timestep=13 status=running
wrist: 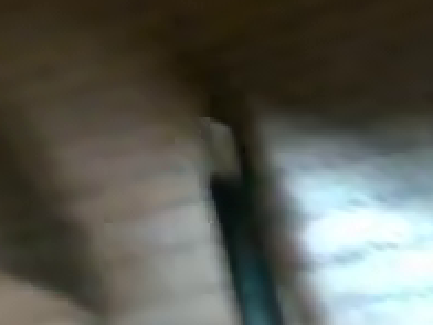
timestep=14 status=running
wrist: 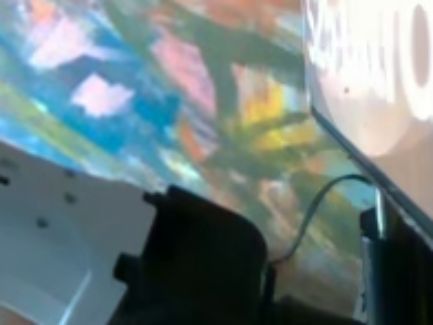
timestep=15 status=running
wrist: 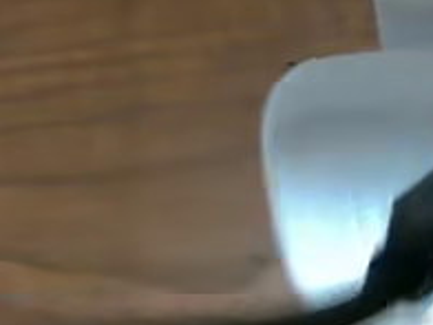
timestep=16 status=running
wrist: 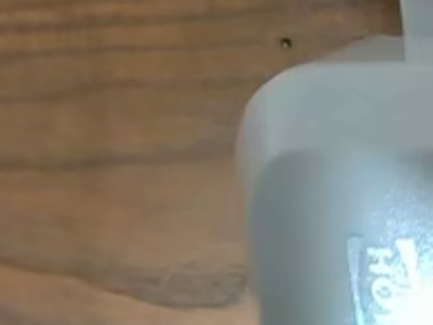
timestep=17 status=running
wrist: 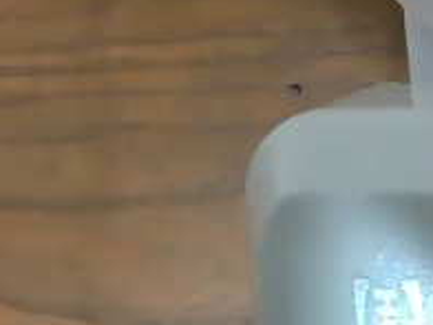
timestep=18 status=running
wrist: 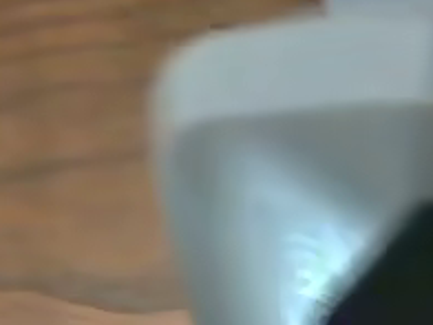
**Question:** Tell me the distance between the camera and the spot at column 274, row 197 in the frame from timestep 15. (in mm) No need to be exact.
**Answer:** 132mm.

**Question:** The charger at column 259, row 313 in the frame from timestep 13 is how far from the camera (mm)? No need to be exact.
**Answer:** 110mm.

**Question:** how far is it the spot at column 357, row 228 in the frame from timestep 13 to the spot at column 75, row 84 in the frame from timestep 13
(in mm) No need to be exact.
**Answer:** 42mm.

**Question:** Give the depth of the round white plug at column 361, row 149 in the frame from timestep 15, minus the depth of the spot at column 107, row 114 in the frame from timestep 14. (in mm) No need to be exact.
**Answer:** -1323mm.

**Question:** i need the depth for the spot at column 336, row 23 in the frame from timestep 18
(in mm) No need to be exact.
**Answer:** 75mm.

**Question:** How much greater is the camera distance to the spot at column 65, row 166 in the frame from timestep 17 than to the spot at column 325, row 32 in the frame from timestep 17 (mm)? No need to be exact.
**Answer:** 54mm.

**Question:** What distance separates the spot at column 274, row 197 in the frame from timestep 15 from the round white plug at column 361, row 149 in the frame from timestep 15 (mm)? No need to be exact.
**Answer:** 22mm.

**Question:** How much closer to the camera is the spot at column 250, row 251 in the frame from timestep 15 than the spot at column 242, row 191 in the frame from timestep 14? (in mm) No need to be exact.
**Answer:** 1301mm.

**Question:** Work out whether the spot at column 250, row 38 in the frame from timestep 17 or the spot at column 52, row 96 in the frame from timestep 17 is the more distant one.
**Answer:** The spot at column 52, row 96 in the frame from timestep 17.

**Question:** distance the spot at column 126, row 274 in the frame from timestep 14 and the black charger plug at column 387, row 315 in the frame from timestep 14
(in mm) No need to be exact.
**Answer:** 271mm.

